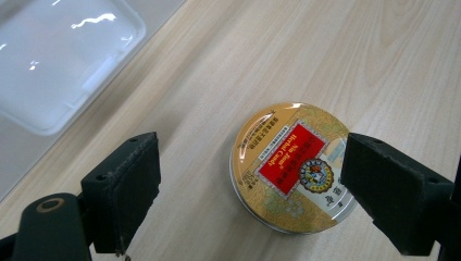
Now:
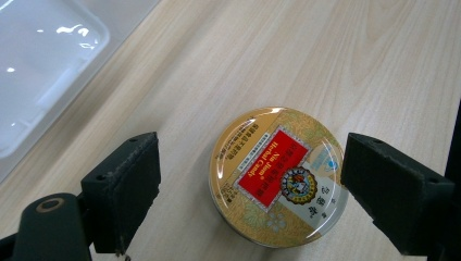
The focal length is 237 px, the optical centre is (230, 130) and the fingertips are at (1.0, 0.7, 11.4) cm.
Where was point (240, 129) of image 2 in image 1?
[261, 122]
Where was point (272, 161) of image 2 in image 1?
[290, 152]
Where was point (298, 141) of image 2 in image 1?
[316, 135]
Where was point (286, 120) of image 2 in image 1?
[304, 114]
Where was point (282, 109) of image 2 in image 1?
[300, 104]
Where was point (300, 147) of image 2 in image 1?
[318, 140]
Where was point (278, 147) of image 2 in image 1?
[297, 139]
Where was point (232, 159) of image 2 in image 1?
[253, 149]
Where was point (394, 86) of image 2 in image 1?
[407, 88]
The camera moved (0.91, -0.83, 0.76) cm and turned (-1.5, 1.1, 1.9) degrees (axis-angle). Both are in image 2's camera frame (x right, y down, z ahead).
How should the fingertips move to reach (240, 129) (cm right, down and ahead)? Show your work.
In image 1: (261, 122)
Lens distortion: small
Corrected for the turn = (261, 122) rotated by (1.5, -1.1, -1.9) degrees = (256, 115)
Shift in x = 256 − 240 = 16 px
Pixels from centre = 256 − 230 = 26 px
Depth = (focal length × move right − pixels from centre × move ahead) / shift = (237 × 0.91 − 26 × 0.76) / 16 = (215.67 − 19.76) / 16 = 195.91 / 16 = 12.2 cm
Right of the camera = (x − centre x) × depth / focal length = (240 − 230) × 12.2 / 237 = 0.5 cm
Down from the camera = (y − centre y) × depth / focal length = (129 − 130) × 12.2 / 237 = -0.1 cm
Offset = (right, down, depth) − fingertips = (0.5, -0.1, 12.2) − (1.0, 0.7, 11.4) = (-0.5, -0.8, 0.8) cm
Between the fingers? maybe
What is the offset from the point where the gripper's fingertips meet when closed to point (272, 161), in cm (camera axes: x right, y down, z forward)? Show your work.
In image 1: (290, 152)
Lens distortion: small
Corrected for the turn = (290, 152) rotated by (1.5, -1.1, -1.9) degrees = (286, 144)
Shift in y = 144 − 161 = -17 px
Pixels from centre = 144 − 130 = 14 px
Depth = (focal length × move down − pixels from centre × move ahead) / shift = (237 × (-0.83) − 14 × 0.76) / (-17) = (-196.71 − 10.64) / (-17) = -207.35 / (-17) = 12.2 cm
Right of the camera = (x − centre x) × depth / focal length = (272 − 230) × 12.2 / 237 = 2.2 cm
Down from the camera = (y − centre y) × depth / focal length = (161 − 130) × 12.2 / 237 = 1.6 cm
Offset = (right, down, depth) − fingertips = (2.2, 1.6, 12.2) − (1.0, 0.7, 11.4) = (1.2, 0.9, 0.8) cm
Between the fingers? maybe
